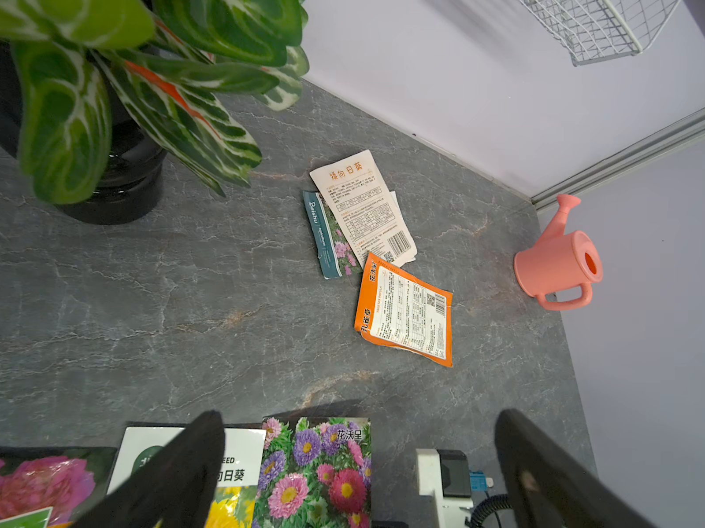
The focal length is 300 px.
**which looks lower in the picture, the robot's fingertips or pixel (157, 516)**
pixel (157, 516)

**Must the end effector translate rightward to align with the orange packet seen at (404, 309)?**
yep

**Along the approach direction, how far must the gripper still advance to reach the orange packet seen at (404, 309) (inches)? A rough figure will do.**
11 in

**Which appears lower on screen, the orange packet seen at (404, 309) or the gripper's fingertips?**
the gripper's fingertips

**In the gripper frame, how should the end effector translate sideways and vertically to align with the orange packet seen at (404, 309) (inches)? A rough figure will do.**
right by 3 in; down by 6 in

